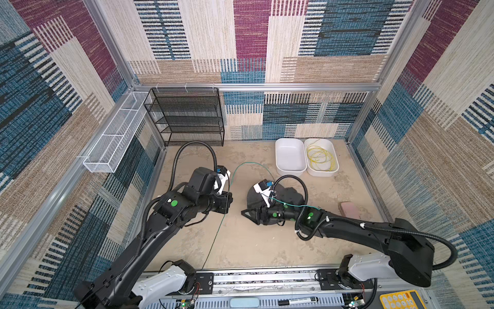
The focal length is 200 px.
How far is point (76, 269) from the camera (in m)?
0.628
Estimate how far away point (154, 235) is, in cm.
42.4
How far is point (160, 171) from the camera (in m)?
1.103
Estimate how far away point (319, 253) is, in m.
0.814
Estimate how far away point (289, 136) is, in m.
1.282
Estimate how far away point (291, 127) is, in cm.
122.0
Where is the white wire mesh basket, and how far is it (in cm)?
(101, 158), 70.3 cm
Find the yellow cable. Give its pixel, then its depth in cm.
(320, 159), 113.8 cm
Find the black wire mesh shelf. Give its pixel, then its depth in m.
(182, 117), 1.127 m
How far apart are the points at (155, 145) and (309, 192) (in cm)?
93.9
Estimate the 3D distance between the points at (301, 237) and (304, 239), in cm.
1.4
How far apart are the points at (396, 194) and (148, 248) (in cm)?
100.7
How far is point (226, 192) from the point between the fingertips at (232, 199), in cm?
10.2
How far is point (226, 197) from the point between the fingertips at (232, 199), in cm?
10.9
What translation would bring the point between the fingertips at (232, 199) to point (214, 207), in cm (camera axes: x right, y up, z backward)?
-4.3, -0.1, 11.9
